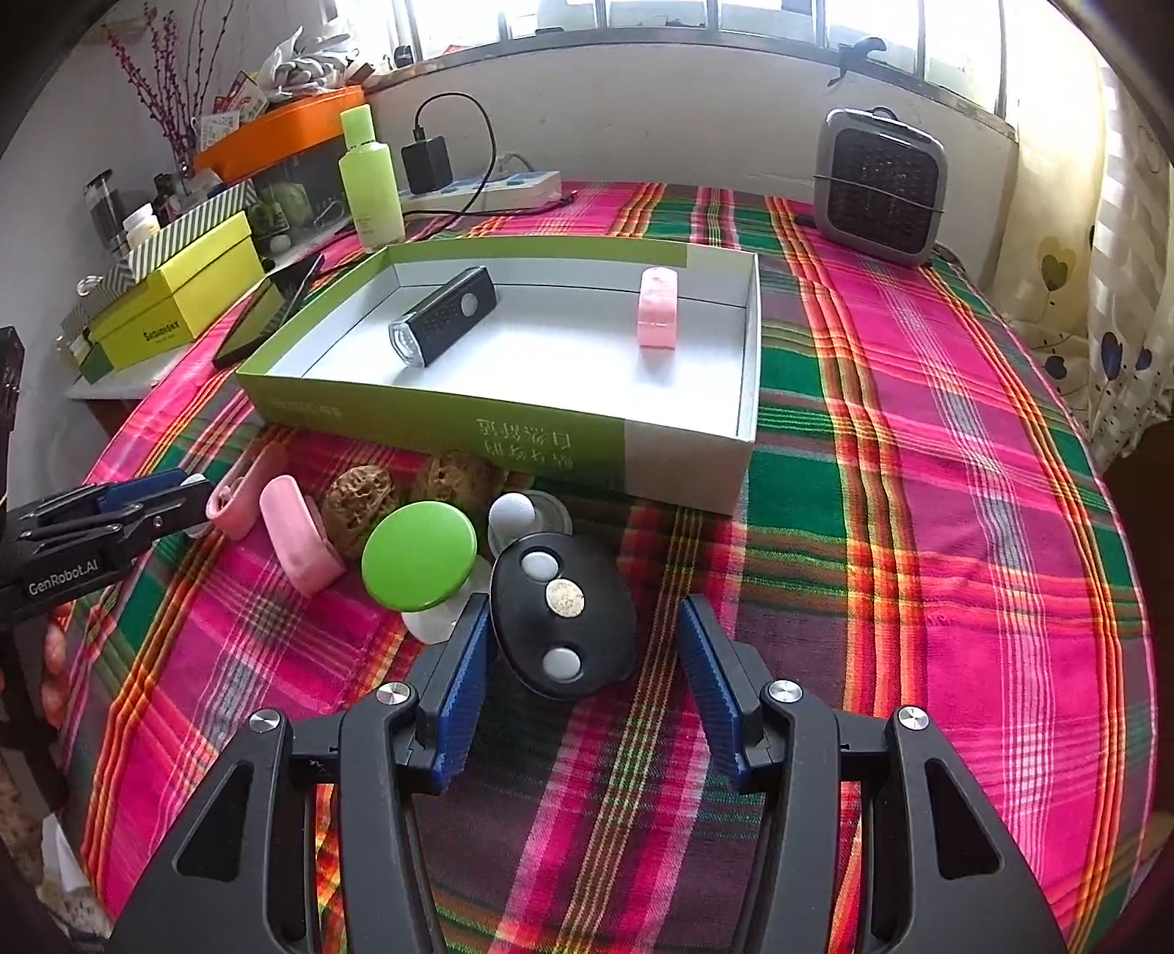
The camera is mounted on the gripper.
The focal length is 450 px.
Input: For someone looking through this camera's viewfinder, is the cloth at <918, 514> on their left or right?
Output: right
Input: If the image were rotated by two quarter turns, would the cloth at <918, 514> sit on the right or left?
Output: left
